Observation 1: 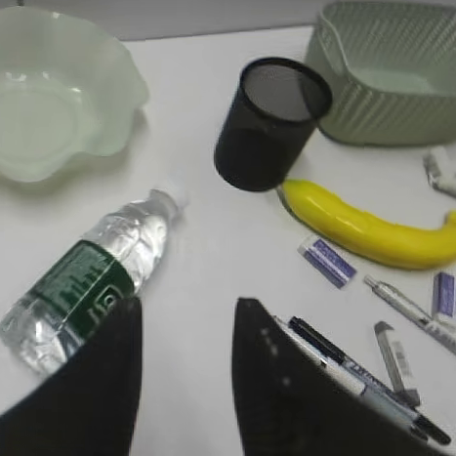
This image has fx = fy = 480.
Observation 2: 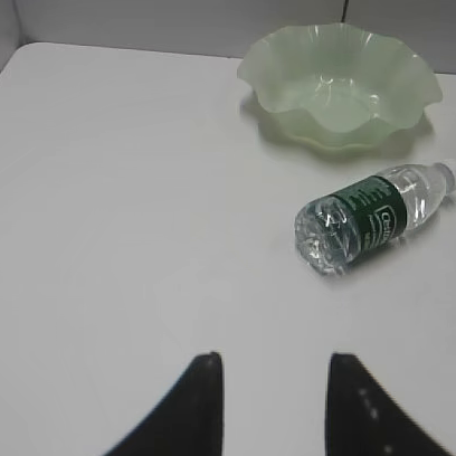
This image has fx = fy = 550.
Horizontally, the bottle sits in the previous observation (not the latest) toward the left.
